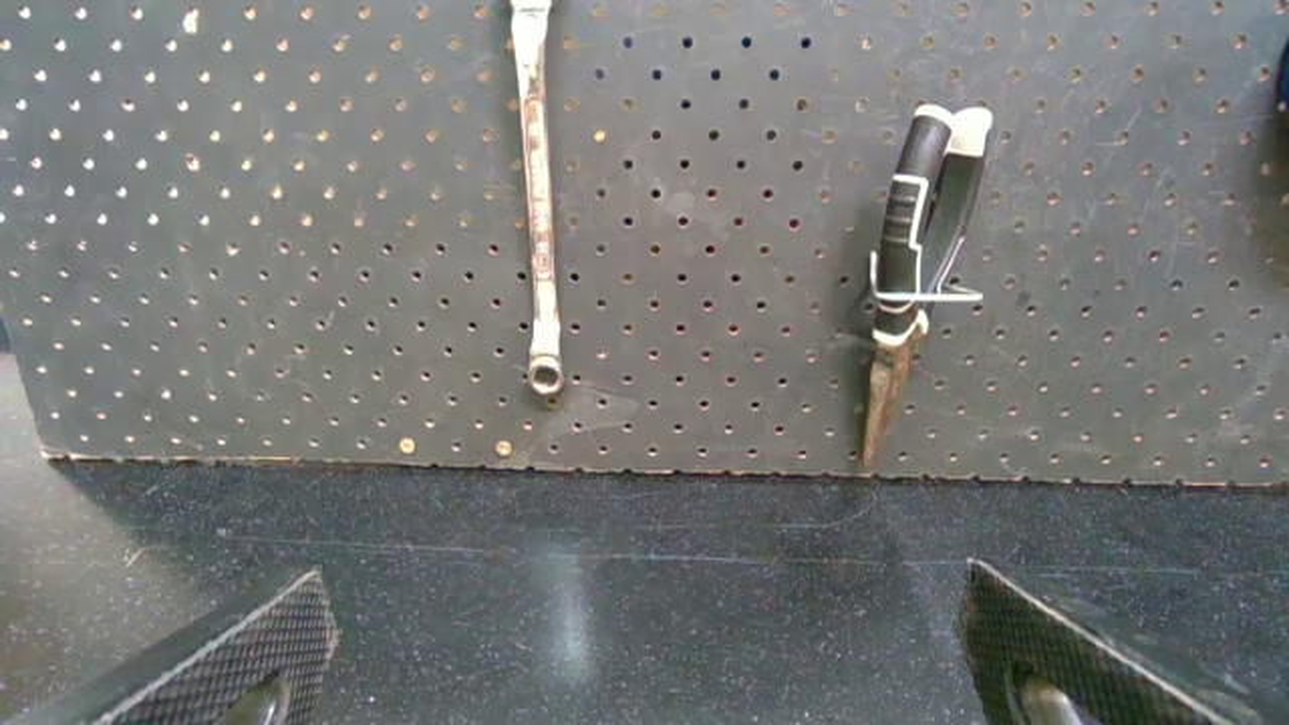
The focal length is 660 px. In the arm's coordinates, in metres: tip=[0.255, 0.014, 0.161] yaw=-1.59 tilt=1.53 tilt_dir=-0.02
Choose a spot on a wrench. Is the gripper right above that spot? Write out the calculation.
Wrench: at (536, 204)
Spot straight below the gripper: below the picture
Offset right in the picture ≈ -0.058 m
Offset up in the picture ≈ 0.230 m
Picture right, in the arm's axes = (cos(yaw), sin(yaw)) = (cos(-1.59), sin(-1.59)) = (-0.019, -1.000)
Picture up, in the arm's axes = (-sin(yaw), cos(yaw)) = (1.000, -0.019)
Move = offset right × picture right + offset up × picture up = -0.058 × (-0.019, -1.000) + 0.230 × (1.000, -0.019) = (0.231, 0.054) m
Target = tip + move = (0.255, 0.014) + (0.231, 0.054) = (0.486, 0.068) m
Length of the move = √(0.231² + 0.054²) = 0.237 m
Lined up (within 0.02 m)? 0.237 ≥ 0.02, so no
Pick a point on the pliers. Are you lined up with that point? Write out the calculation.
Pliers: at (917, 262)
Spot straight below the gripper: below the picture
Offset right in the picture ≈ 0.109 m
Offset up in the picture ≈ 0.204 m
Picture right, in the arm's axes = (cos(yaw), sin(yaw)) = (cos(-1.59), sin(-1.59)) = (-0.019, -1.000)
Picture up, in the arm's axes = (-sin(yaw), cos(yaw)) = (1.000, -0.019)
Move = offset right × picture right + offset up × picture up = 0.109 × (-0.019, -1.000) + 0.204 × (1.000, -0.019) = (0.202, -0.113) m
Target = tip + move = (0.255, 0.014) + (0.202, -0.113) = (0.457, -0.099) m
Length of the move = √(0.202² + (-0.113)²) = 0.231 m
Lined up (within 0.02 m)? 0.231 ≥ 0.02, so no
